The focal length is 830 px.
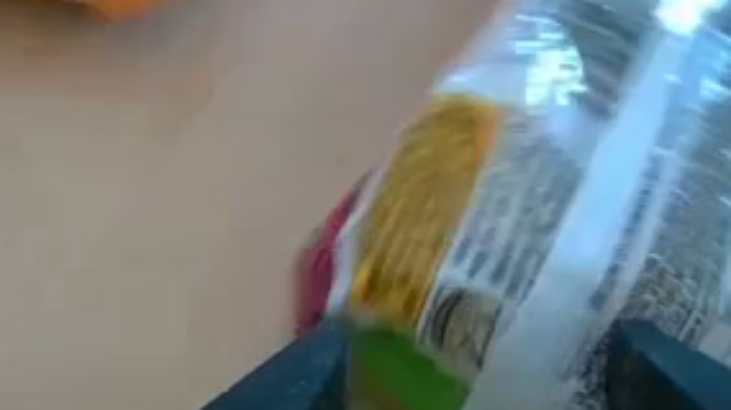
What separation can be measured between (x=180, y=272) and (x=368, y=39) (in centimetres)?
6.9

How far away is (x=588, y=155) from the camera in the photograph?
0.131 m

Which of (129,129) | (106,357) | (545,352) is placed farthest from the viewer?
(129,129)

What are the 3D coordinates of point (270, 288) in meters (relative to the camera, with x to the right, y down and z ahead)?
(-0.017, 0.015, 0.150)

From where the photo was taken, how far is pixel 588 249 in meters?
0.122

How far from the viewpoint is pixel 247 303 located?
0.148 meters

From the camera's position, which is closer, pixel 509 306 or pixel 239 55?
pixel 509 306

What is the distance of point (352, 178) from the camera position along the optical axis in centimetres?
16.6

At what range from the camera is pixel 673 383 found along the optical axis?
0.276ft

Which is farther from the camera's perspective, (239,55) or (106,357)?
(239,55)

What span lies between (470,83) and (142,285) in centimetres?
6.7

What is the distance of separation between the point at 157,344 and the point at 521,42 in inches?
3.22

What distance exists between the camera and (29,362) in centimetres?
13.8

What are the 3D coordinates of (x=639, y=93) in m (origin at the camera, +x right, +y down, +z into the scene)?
(0.046, -0.019, 0.138)

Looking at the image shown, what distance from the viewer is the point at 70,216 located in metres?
0.154

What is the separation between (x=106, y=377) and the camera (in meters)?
0.138

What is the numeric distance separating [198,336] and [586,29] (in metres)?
0.087
